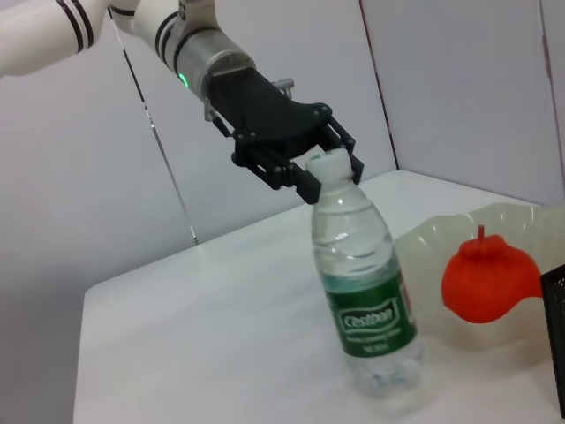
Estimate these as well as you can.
What is the distance between the camera and the spot at [139, 273]?
=> It's roughly 900 mm from the lens.
Depth of the spot at [510, 297] from the viewer?
=> Estimated at 451 mm.
Is distance camera to the spot at [187, 341] smaller than 880 mm? Answer yes or no.
=> yes
Is the spot at [291, 291] nearer to the camera than the spot at [197, 223], or the other way round?
=> Looks like the spot at [291, 291].
What is the distance between the camera and the spot at [279, 230]?
=> Around 896 mm.
Give me the direct distance from the spot at [532, 360] to the spot at [197, 223].
=> About 642 mm apart.
